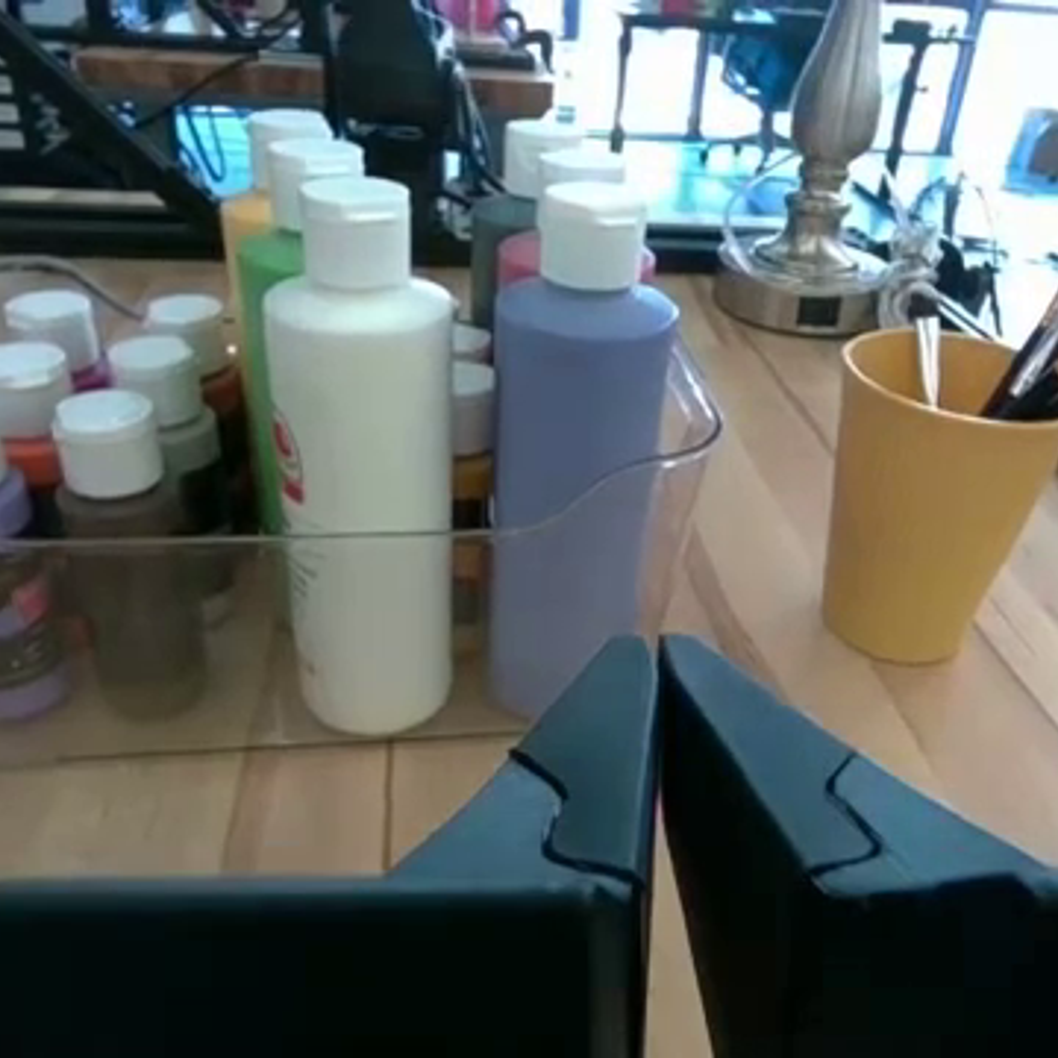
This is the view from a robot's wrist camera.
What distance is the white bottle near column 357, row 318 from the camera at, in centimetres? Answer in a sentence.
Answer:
The white bottle near column 357, row 318 sits 22.9 centimetres from the camera.
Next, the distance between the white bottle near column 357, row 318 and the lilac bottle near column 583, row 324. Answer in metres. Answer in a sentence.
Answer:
A straight line from the white bottle near column 357, row 318 to the lilac bottle near column 583, row 324 would be 0.056 metres long.
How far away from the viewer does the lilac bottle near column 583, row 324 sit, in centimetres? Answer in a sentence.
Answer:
The range from the camera to the lilac bottle near column 583, row 324 is 24.2 centimetres.
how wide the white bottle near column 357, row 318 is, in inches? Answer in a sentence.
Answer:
The real-world width of the white bottle near column 357, row 318 is close to 1.8 inches.
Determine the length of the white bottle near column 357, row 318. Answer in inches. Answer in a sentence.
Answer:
The actual length of the white bottle near column 357, row 318 is close to 6.4 inches.
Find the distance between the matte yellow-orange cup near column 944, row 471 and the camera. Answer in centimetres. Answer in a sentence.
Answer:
The camera sees the matte yellow-orange cup near column 944, row 471 at a depth of 30.2 centimetres.
